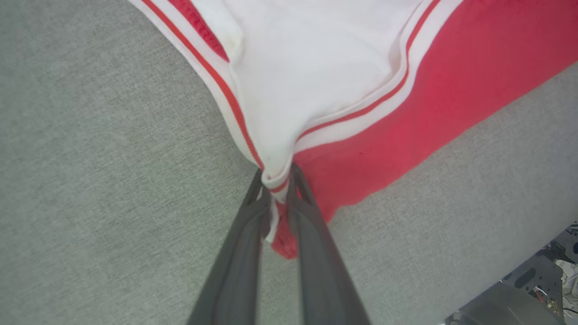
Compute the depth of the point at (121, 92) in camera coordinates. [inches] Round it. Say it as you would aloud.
five inches
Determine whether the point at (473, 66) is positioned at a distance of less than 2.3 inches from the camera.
no
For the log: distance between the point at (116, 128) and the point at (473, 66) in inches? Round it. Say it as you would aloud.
nine inches
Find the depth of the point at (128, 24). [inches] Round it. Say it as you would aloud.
five inches
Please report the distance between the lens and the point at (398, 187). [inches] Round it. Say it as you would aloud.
six inches
